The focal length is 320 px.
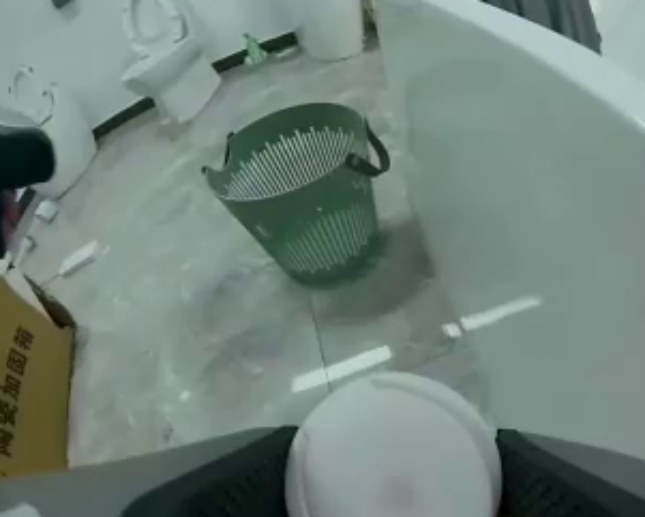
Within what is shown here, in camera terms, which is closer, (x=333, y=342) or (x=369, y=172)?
(x=369, y=172)

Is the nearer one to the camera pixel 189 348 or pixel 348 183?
pixel 348 183

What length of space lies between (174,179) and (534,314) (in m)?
1.492

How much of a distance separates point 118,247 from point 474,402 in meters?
1.347

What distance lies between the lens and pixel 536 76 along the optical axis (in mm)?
129

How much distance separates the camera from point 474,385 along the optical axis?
53.1 cm

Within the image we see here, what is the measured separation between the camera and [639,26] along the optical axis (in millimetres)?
365

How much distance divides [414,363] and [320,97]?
1.287m

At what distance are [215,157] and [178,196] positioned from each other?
0.232 meters

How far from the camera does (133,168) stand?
167.0 centimetres

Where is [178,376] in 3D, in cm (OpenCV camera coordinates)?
(-36.7, 28.6, 78.1)

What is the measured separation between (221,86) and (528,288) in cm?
225.3

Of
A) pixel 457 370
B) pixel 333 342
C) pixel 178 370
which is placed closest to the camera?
pixel 457 370

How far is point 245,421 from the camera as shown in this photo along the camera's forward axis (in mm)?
650

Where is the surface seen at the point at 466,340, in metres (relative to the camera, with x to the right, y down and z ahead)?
(0.283, 0.165, 0.589)

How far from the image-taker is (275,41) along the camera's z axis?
2.093 meters

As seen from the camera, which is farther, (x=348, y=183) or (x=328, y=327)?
(x=328, y=327)

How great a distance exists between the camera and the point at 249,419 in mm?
651

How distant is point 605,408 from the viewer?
0.145m

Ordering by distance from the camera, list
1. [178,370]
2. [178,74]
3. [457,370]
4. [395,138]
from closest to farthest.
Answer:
[457,370] → [178,370] → [395,138] → [178,74]

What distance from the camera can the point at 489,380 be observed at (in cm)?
49.7

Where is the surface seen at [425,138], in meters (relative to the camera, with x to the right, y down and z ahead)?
(0.131, -0.162, 0.401)

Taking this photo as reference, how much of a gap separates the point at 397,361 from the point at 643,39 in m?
0.853
